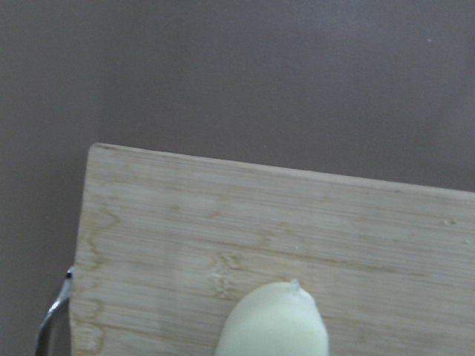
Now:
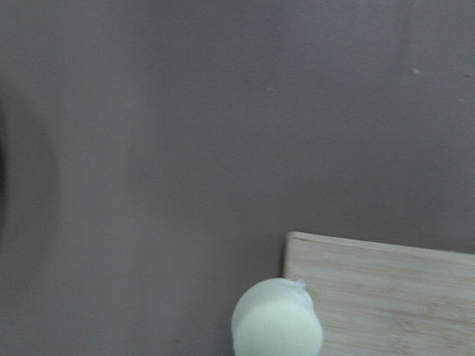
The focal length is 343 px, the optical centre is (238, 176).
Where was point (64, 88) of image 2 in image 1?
out of view
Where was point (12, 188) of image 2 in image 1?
out of view
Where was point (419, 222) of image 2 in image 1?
[267, 136]
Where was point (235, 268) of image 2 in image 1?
[40, 195]
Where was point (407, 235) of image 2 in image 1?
[251, 152]
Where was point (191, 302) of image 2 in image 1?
out of view
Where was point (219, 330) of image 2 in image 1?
[18, 276]
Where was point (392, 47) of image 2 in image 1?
out of view
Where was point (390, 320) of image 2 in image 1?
[213, 254]
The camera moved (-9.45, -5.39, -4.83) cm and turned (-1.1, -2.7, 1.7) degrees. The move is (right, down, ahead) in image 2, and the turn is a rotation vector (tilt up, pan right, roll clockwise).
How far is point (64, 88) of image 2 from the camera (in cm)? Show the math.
Match in image 1: out of view, so can't triangulate
Depth ~ 24.9 cm
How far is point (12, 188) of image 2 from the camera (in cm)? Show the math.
Match in image 1: out of view, so can't triangulate
Depth ~ 25.5 cm
